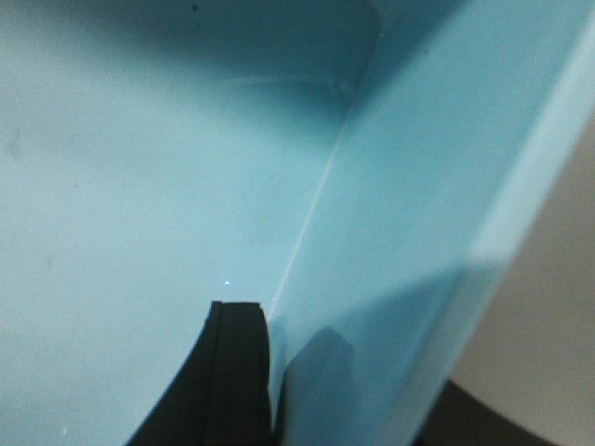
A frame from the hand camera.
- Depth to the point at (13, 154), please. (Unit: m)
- 0.141 m, roughly.
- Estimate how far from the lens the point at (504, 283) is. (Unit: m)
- I'd estimate 0.175 m.
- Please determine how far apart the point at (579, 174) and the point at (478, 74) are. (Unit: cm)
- It's about 11.6 cm.
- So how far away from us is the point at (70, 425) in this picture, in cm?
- The camera is 16.1 cm from the point at (70, 425).
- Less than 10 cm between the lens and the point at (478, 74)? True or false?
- true
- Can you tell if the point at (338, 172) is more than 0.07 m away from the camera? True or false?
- true
